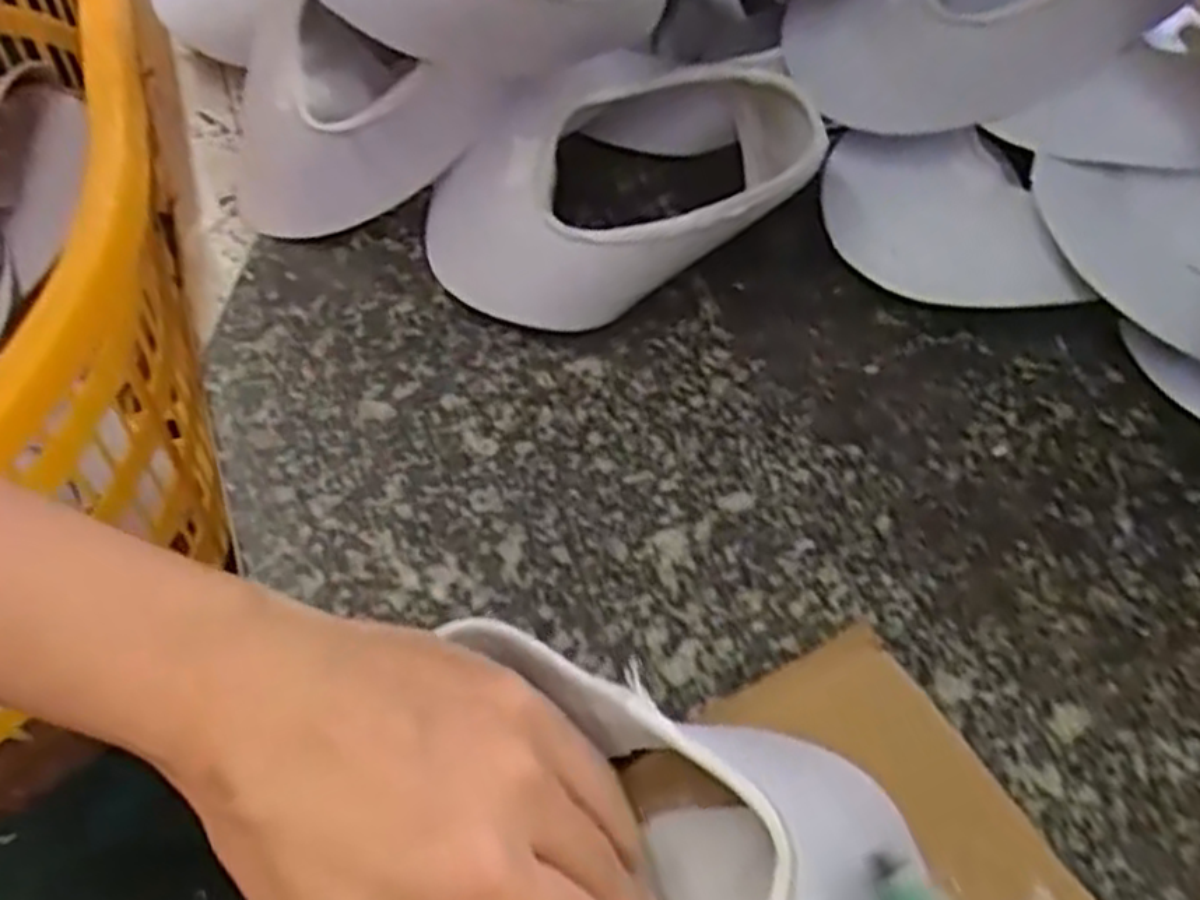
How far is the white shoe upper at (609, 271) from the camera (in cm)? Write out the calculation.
Edges: (451, 294), (774, 69)
True size ≈ 16.1 cm
Size in pixels = √((774 − 451)² + (294 − 69)²) = 394 px
Focal length ≈ 1000 px
Depth = focal length × true size / size in pixels = 1000 × 16.1 / 394 = 40.9 cm
